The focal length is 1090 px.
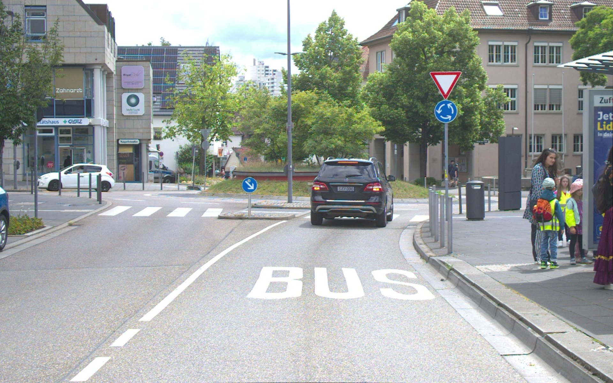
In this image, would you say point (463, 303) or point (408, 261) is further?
point (408, 261)

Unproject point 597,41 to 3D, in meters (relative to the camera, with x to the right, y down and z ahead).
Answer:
(19.90, -9.86, 74.19)

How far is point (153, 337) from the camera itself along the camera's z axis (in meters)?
9.94

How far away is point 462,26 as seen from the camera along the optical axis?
7139cm

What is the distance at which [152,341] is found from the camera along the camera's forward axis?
9678 millimetres

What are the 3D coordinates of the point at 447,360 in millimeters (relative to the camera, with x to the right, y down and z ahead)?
(1160, 1400, 8904)

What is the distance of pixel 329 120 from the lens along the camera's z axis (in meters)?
49.5

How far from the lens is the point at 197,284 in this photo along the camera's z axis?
14300 mm

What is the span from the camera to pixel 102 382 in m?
7.86

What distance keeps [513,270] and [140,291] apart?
16.4ft

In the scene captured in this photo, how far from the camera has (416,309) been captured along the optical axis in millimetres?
12062

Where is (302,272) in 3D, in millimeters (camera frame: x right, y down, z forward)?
(-35, 1233, 16069)

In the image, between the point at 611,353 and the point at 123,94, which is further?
the point at 123,94

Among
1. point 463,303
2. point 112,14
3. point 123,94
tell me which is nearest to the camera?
point 463,303

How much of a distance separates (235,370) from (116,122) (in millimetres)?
63169

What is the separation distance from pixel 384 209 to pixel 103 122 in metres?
40.5

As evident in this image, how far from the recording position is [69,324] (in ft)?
35.5

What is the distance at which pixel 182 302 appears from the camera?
12405 mm

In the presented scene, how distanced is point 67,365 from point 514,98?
6940 cm

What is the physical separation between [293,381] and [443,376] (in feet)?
3.74

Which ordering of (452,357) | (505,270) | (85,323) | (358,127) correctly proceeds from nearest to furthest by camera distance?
(452,357) < (85,323) < (505,270) < (358,127)

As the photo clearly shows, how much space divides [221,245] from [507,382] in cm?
1356

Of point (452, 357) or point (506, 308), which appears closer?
point (452, 357)
